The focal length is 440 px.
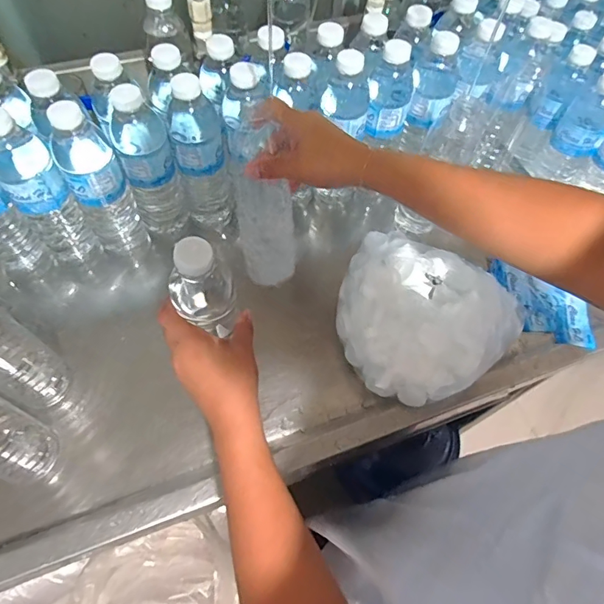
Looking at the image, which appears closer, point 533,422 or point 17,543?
point 17,543

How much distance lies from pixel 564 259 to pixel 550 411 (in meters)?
1.30

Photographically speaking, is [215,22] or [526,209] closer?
[526,209]

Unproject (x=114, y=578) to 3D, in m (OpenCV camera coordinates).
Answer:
(-0.246, 0.363, 0.574)

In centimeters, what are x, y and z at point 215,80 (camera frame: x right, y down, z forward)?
(-11.7, -30.0, 59.1)

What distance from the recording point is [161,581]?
563mm

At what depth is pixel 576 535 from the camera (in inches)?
7.97

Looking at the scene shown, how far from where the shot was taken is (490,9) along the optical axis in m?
0.71

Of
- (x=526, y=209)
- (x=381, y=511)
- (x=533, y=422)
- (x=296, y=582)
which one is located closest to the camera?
(x=296, y=582)

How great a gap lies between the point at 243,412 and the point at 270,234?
0.22 meters

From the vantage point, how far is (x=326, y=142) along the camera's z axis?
1.371 feet

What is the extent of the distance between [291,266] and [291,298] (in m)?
0.07

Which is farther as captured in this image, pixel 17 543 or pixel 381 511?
pixel 381 511

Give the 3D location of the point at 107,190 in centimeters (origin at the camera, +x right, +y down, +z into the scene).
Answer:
(-22.0, -12.6, 49.4)

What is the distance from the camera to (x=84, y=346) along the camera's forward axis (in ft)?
1.75

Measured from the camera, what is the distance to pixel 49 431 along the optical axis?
47.0 cm

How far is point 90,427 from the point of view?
0.50m

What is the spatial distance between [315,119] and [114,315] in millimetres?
352

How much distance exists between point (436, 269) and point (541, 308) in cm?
16.1

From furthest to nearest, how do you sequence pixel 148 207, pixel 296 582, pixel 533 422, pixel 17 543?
pixel 533 422 > pixel 148 207 > pixel 17 543 > pixel 296 582

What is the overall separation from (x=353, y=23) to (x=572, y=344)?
0.58 metres

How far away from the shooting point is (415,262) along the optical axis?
53.5cm

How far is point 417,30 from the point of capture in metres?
0.55
